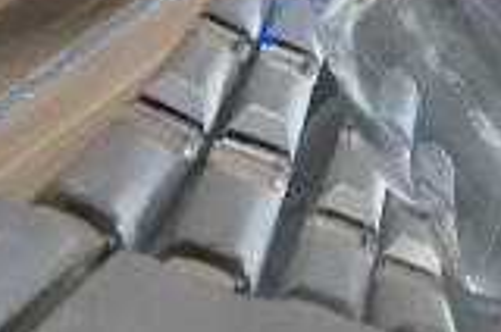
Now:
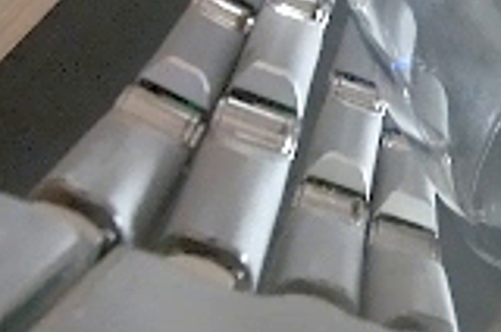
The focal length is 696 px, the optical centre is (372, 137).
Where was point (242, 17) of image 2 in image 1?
moved
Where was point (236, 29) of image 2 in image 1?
moved
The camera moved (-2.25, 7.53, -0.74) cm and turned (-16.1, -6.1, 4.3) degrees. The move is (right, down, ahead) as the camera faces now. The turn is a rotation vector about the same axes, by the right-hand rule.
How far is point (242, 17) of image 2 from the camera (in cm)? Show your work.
Match in image 1: it moved, so can't triangulate
Estimated depth ≈ 13.7 cm
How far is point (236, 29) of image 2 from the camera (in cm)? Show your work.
Match in image 1: it moved, so can't triangulate
Estimated depth ≈ 13.5 cm
